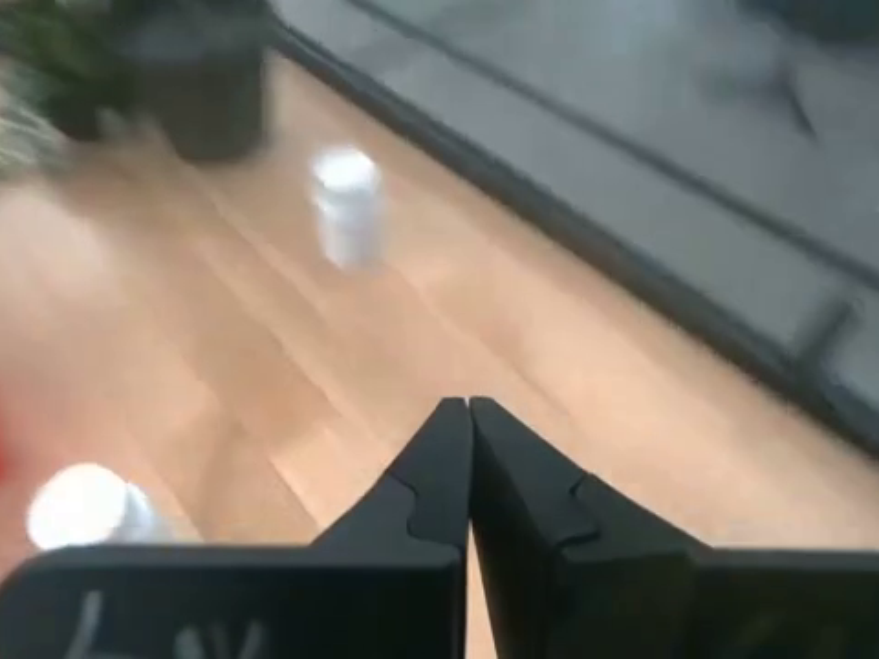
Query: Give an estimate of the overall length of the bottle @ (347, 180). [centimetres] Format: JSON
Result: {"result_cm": 7.7}
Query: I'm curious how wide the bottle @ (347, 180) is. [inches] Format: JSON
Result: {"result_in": 1.6}
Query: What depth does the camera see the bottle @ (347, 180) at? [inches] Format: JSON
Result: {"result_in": 14.0}
